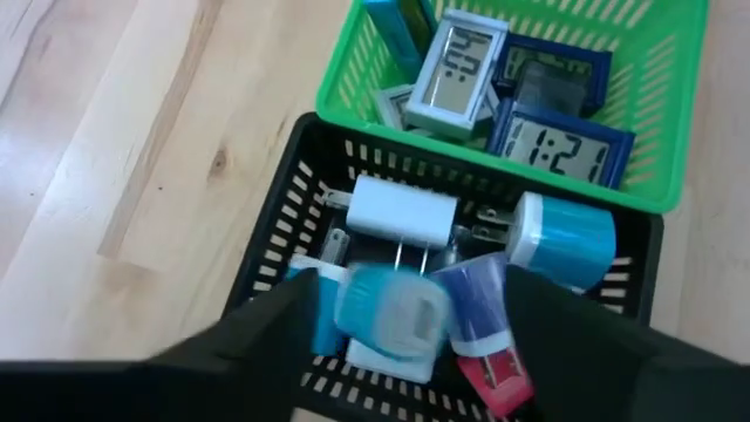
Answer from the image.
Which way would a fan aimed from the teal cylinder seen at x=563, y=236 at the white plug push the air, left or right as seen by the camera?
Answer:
Left
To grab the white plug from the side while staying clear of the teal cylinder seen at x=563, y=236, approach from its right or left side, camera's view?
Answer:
Left
